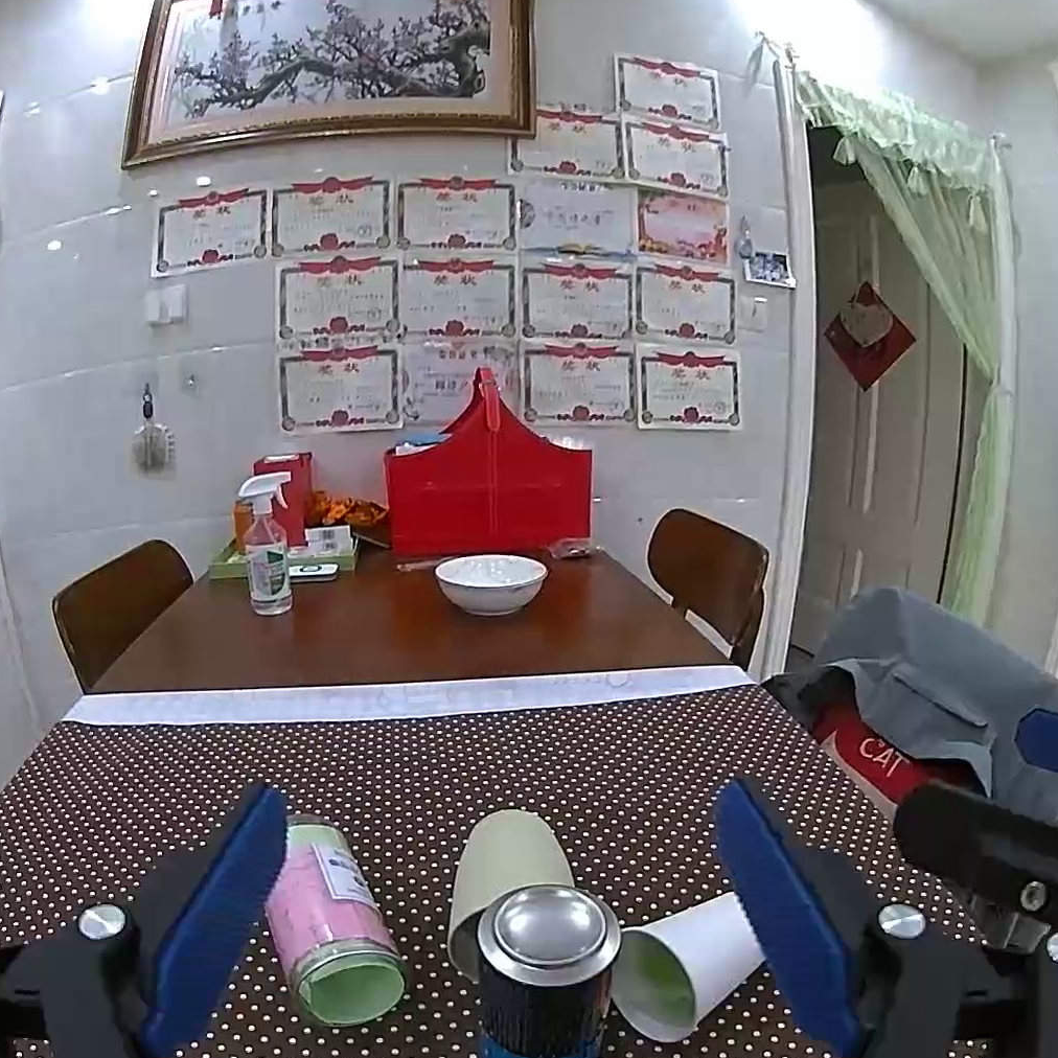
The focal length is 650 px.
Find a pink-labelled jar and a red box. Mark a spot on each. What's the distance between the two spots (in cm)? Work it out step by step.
Pink-labelled jar: pixel (330, 924), depth ≈ 31.3 cm
Red box: pixel (487, 485), depth ≈ 123.8 cm
Difference across the image ≈ 43.3 cm
Depth difference = 123.8 - 31.3 = 92.5 cm
Straight-line distance = √(difference across the image² + depth difference²) = √(43.3² + 92.5²) = 102.1 cm
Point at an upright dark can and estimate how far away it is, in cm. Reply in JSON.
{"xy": [545, 987], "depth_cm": 23.4}
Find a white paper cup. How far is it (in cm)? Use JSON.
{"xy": [686, 966], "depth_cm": 27.7}
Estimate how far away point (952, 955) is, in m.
0.063
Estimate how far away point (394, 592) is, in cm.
105.1
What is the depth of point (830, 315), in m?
2.048
